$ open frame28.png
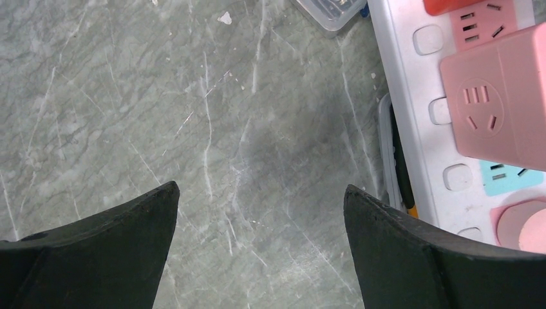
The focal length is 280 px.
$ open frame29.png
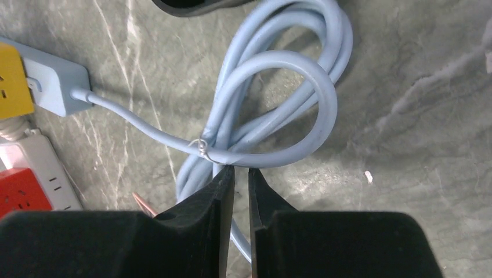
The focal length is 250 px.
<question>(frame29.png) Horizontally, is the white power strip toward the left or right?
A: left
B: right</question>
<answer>A</answer>
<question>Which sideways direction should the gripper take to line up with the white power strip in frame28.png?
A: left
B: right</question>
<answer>B</answer>
